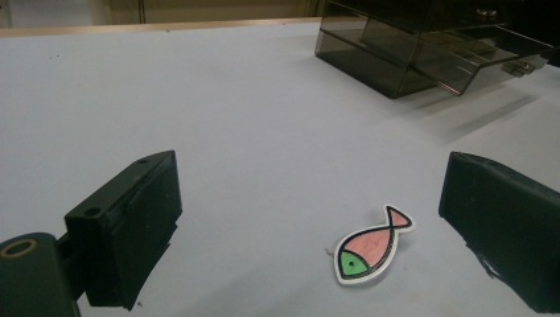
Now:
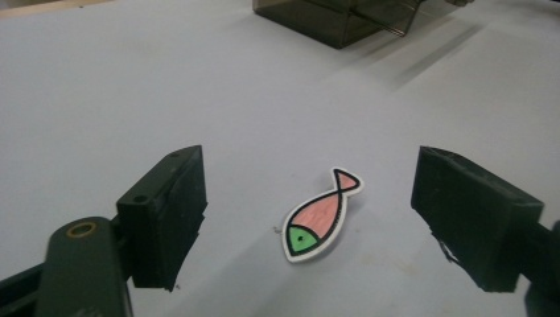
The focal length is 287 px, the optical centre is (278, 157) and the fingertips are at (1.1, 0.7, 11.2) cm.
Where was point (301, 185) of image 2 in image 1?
[353, 216]
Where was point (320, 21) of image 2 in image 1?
[377, 72]
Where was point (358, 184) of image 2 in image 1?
[410, 223]
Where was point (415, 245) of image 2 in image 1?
[460, 291]
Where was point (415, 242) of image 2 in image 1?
[461, 290]
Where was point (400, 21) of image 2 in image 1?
[455, 82]
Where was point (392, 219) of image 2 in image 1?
[438, 263]
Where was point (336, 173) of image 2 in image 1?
[388, 210]
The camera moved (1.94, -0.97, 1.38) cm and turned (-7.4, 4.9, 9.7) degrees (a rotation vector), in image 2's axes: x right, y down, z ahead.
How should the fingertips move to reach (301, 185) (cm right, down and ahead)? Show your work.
Same point in image 1: (353, 216)
Lens distortion: small
With the camera's turn undone = (353, 216) rotated by (7.4, -4.9, -9.7) degrees = (332, 167)
Parallax in x = 332 − 301 = 31 px
Pixels from centre = 332 − 278 = 54 px
Depth = (focal length × move right − pixels from centre × move ahead) / parallax = (287 × 1.94 − 54 × 1.38) / 31 = (556.78 − 74.52) / 31 = 482.26 / 31 = 15.6 cm
Right of the camera = (x − centre x) × depth / focal length = (301 − 278) × 15.6 / 287 = 1.3 cm
Down from the camera = (y − centre y) × depth / focal length = (185 − 157) × 15.6 / 287 = 1.5 cm
From the fingertips = (right, down, depth) − fingertips = (1.3, 1.5, 15.6) − (1.1, 0.7, 11.2) = (0.2, 0.8, 4.4) cm
Between the fingers? no
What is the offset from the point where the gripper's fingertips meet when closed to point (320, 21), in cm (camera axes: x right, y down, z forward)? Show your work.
Same point in image 1: (377, 72)
Lens distortion: small
With the camera's turn undone = (377, 72) rotated by (7.4, -4.9, -9.7) degrees = (336, 18)
Parallax in x = 336 − 320 = 16 px
Pixels from centre = 336 − 278 = 58 px
Depth = (focal length × move right − pixels from centre × move ahead) / parallax = (287 × 1.94 − 58 × 1.38) / 16 = (556.78 − 80.04) / 16 = 476.74 / 16 = 29.8 cm
Right of the camera = (x − centre x) × depth / focal length = (320 − 278) × 29.8 / 287 = 4.4 cm
Down from the camera = (y − centre y) × depth / focal length = (21 − 157) × 29.8 / 287 = -14.1 cm
From the fingertips = (right, down, depth) − fingertips = (4.4, -14.1, 29.8) − (1.1, 0.7, 11.2) = (3.3, -14.8, 18.6) cm
Between the fingers? no
